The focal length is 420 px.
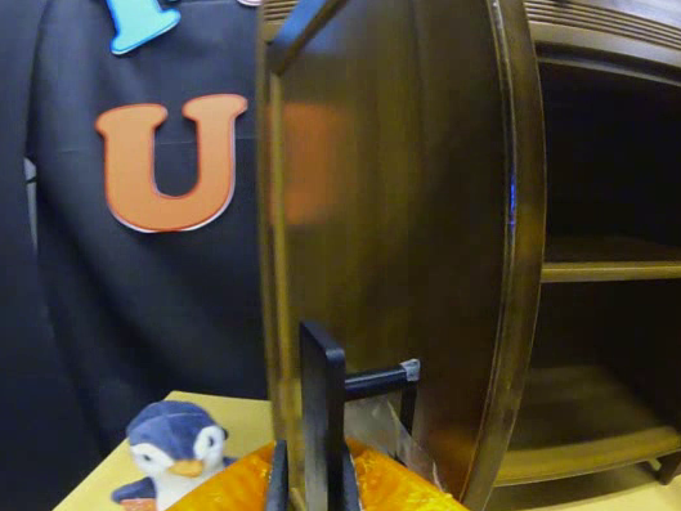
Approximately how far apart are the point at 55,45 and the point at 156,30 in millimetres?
221

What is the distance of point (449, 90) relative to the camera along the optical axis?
127 mm

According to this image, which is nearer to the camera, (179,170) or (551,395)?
(551,395)

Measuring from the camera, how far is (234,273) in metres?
0.75

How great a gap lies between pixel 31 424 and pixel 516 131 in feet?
2.85

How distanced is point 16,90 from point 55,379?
2.054ft

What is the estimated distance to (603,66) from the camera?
28.1 cm

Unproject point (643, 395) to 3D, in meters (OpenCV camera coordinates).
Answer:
(0.480, 0.248, 0.485)

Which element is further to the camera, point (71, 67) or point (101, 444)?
point (101, 444)

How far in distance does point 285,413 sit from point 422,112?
0.32 meters

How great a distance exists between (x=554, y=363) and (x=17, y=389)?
3.204 feet

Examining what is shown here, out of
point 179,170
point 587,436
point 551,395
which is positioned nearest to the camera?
point 587,436

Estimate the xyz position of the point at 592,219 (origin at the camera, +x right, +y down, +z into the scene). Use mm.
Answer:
(416, -68, 587)

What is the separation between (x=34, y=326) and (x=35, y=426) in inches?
8.97

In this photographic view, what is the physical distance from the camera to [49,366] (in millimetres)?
612

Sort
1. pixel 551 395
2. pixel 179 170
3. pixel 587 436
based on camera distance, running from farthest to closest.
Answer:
pixel 179 170 > pixel 551 395 > pixel 587 436

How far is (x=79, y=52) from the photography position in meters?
0.62

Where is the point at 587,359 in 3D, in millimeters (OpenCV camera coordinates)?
(455, 214, 636)

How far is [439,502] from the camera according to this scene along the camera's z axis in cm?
8.7

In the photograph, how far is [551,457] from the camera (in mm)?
402

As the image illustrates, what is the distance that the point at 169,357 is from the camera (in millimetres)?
777

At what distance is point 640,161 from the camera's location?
0.54 meters
